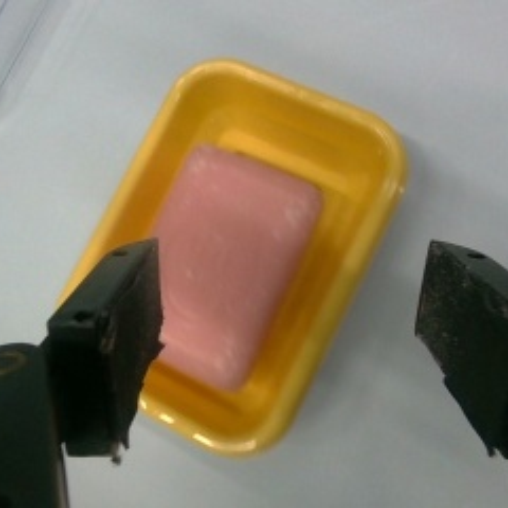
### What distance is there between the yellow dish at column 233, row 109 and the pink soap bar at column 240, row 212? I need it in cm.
5.5 cm

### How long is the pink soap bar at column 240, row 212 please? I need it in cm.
7.6 cm

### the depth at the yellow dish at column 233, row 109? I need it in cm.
18.7 cm

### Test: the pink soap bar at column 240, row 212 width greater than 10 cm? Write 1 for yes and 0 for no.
0

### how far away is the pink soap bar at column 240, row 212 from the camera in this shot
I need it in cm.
15.7 cm

